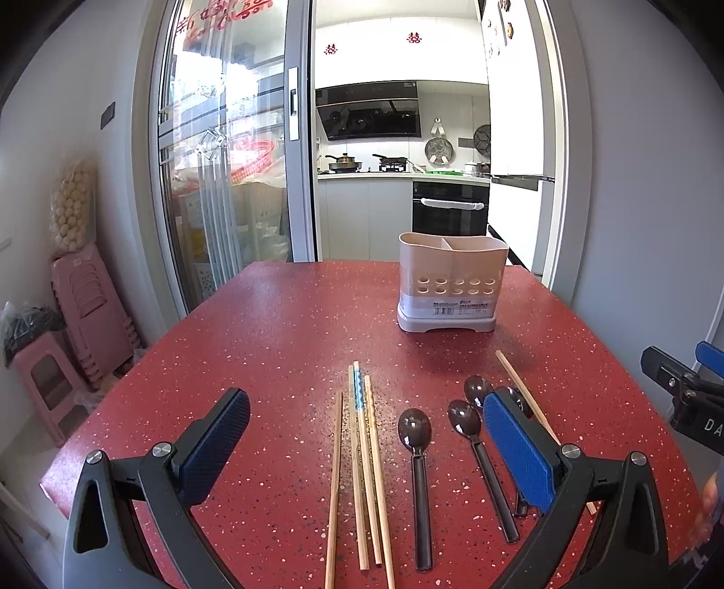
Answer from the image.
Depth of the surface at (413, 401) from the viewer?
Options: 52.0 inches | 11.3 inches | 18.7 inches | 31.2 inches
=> 11.3 inches
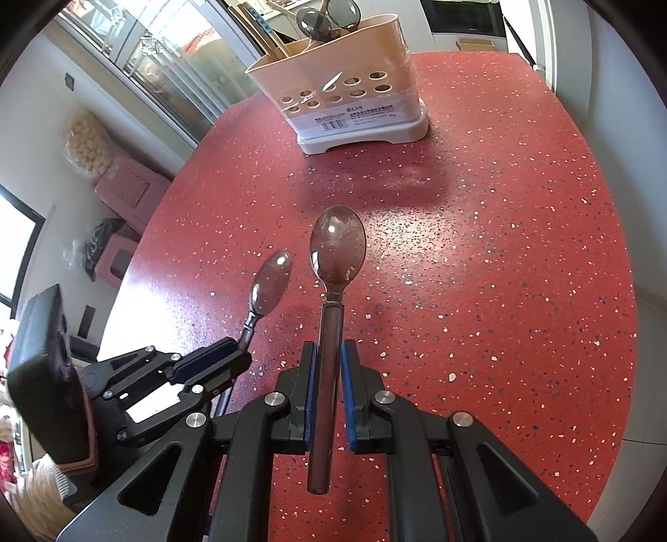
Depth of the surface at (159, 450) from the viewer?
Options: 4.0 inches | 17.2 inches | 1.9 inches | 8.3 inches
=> 1.9 inches
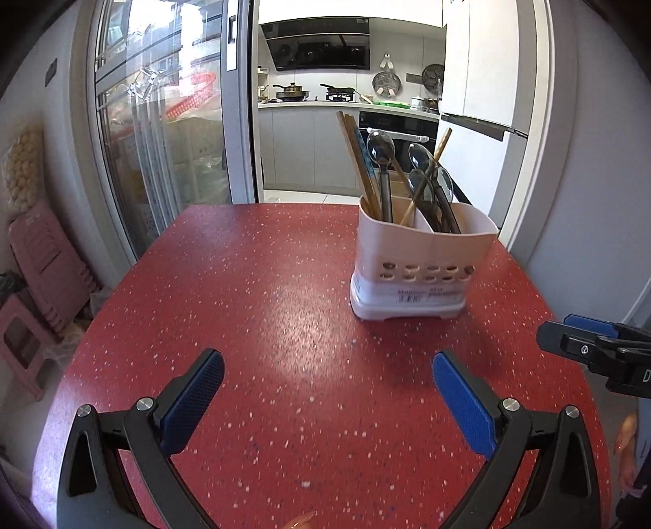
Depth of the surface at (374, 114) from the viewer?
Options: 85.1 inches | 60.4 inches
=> 60.4 inches
